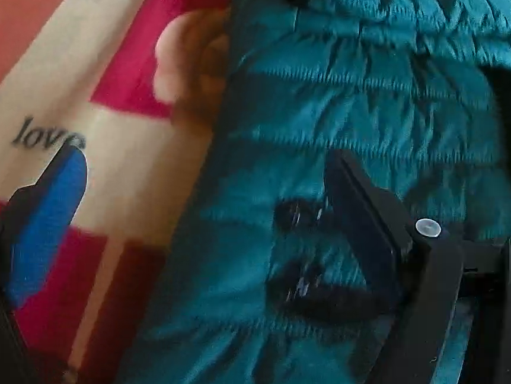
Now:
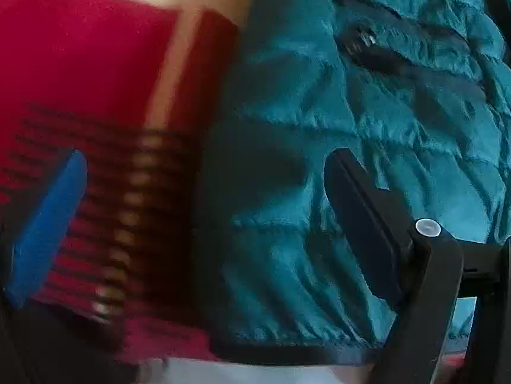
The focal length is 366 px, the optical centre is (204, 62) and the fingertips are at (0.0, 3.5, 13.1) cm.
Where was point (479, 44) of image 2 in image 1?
[478, 228]
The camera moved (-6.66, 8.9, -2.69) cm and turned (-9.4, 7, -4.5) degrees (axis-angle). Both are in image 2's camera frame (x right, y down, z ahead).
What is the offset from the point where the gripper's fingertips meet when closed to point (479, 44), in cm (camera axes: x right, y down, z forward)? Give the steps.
In image 1: (478, 228)
Lens distortion: too large to triangulate
Depth ~ 20.2 cm
Right of the camera ~ 19.2 cm
Down from the camera ~ -1.3 cm
Offset = (right, down, depth) - fingertips = (19.2, -1.3, 20.2) - (0.0, 3.5, 13.1) = (19.2, -4.8, 7.1) cm
Between the fingers? no
